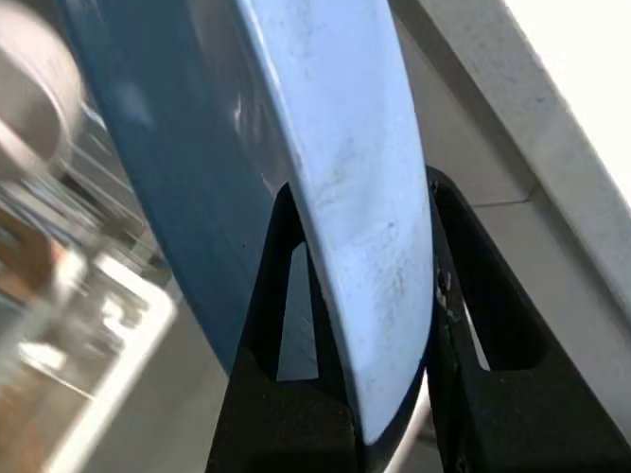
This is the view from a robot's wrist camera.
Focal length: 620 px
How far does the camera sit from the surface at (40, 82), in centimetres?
I'd estimate 35.3 cm.

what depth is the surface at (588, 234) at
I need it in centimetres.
It's roughly 36.3 cm from the lens.

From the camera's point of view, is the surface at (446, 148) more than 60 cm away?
no

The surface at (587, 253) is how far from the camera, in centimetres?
The depth is 37.9 cm.

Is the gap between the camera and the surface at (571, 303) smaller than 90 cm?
yes

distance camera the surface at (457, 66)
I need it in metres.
0.334 m, roughly.

